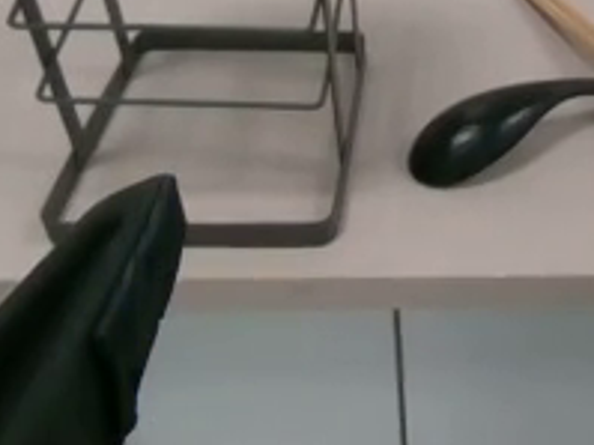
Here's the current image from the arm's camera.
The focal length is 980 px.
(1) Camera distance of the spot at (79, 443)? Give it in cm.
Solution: Close to 10.1 cm.
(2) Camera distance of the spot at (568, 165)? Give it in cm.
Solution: Close to 41.5 cm.
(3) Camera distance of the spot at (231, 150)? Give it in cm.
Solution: Close to 44.3 cm.
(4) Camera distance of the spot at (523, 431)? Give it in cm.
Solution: Close to 44.2 cm.
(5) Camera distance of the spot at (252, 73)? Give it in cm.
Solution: Close to 49.2 cm.
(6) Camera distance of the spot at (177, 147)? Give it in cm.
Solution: Close to 44.9 cm.
